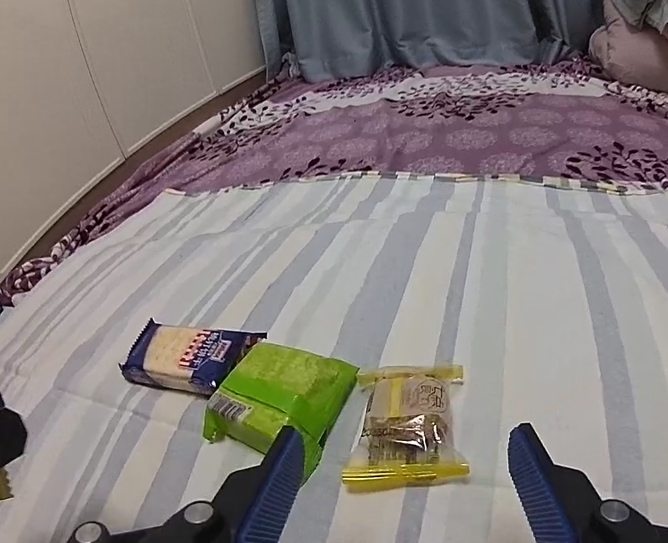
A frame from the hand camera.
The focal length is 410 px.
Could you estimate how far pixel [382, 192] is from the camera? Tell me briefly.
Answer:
569 millimeters from the camera.
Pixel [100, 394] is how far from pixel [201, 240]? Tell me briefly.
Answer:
About 253 millimeters, straight-line.
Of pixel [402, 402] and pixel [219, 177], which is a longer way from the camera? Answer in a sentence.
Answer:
That would be pixel [219, 177].
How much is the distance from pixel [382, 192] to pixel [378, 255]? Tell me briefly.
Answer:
About 253 millimeters, straight-line.
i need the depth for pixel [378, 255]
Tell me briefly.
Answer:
338 millimeters.
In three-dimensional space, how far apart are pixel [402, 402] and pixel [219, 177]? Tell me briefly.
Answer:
Looks like 748 millimeters.
